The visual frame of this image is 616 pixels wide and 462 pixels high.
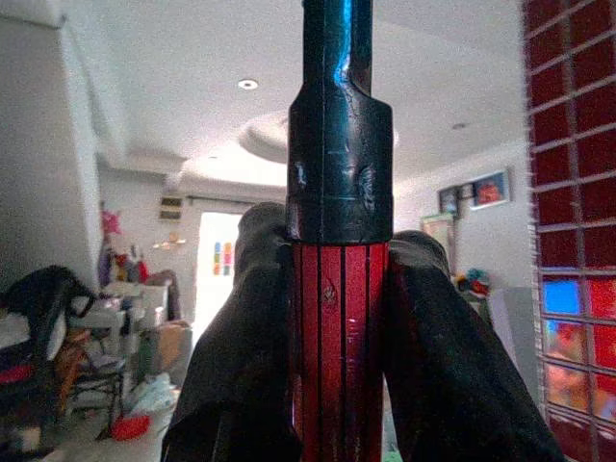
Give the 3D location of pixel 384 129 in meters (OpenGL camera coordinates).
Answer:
(0.014, 0.020, -0.079)

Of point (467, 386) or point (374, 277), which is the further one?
point (374, 277)

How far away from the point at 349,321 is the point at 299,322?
10 mm

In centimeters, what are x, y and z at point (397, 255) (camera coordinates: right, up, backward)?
(1.8, -0.6, -8.4)

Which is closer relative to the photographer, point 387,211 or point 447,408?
point 447,408

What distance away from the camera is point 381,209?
3.09 inches

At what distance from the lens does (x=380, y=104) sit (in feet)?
0.26

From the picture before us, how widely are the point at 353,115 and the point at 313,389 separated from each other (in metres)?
0.06

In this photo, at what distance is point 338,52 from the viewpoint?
0.07 metres

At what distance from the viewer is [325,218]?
0.08 metres

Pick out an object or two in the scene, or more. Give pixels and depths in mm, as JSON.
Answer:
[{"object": "black grip", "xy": [340, 144], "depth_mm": 75}]

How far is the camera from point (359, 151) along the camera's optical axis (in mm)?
76

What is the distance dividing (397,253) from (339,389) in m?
0.03

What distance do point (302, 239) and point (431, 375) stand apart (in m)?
0.03

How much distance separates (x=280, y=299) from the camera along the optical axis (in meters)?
0.07

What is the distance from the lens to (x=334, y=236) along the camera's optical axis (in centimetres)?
7.6

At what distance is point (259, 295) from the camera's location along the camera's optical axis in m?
0.07
